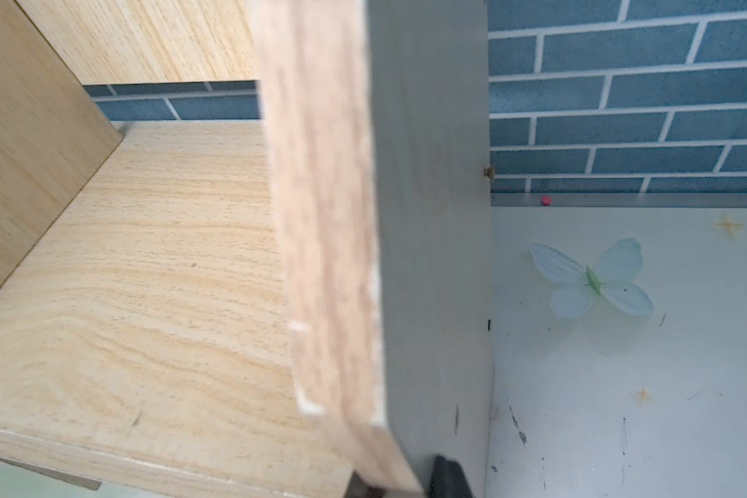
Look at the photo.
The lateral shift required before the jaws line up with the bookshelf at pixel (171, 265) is 9.4cm to the left.
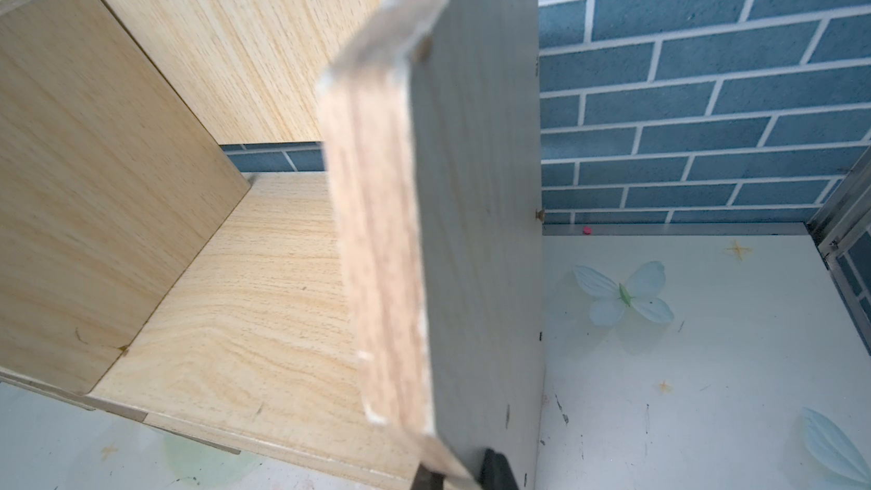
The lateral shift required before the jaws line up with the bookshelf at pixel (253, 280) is 11.4cm to the left.
